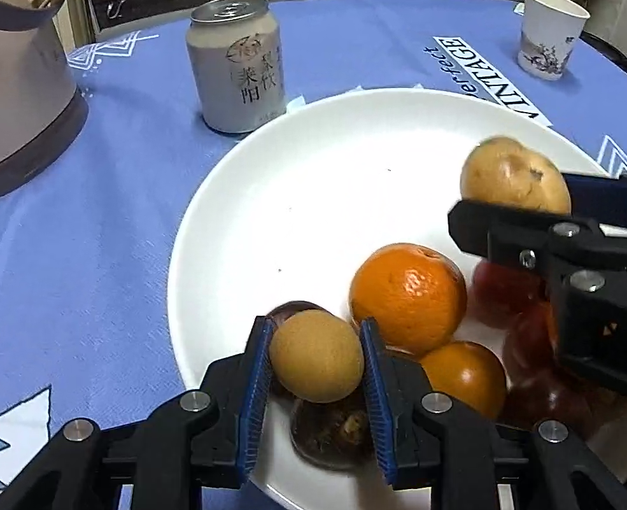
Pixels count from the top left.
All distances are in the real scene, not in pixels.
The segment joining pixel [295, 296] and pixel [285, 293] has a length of 0.005 meters.
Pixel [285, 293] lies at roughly 0.187 meters from the camera.
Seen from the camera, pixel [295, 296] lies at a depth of 0.187 meters.
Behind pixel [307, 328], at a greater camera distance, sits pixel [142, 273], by 0.093 meters.
